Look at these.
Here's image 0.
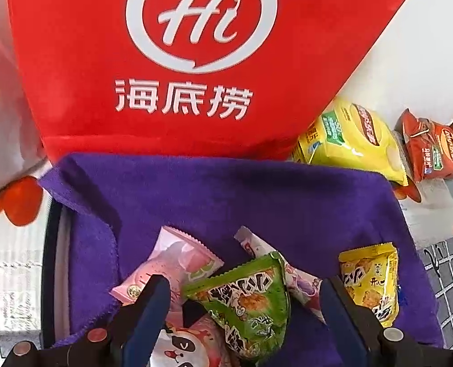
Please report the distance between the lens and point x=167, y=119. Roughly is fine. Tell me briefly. About 20 centimetres.
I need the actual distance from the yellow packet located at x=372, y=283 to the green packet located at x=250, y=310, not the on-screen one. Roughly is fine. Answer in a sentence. My estimate is 11 centimetres.
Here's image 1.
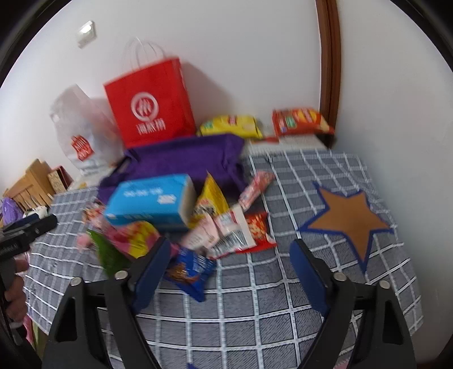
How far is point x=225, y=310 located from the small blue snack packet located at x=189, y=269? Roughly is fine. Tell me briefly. Straight line: 7 centimetres.
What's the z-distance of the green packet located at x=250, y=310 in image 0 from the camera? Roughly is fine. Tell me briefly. Roughly 15 centimetres.
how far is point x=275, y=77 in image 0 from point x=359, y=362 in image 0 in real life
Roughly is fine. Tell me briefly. Around 17 centimetres, point to point.
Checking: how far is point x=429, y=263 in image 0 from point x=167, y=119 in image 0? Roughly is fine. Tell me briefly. Somewhere around 34 centimetres.
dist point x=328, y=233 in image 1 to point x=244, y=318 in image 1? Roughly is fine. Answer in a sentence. They're about 17 centimetres apart.
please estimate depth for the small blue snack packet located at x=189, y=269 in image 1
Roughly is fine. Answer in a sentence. It's about 20 centimetres away.
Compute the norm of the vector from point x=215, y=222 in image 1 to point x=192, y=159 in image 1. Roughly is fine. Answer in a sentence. I'd say 24 centimetres.
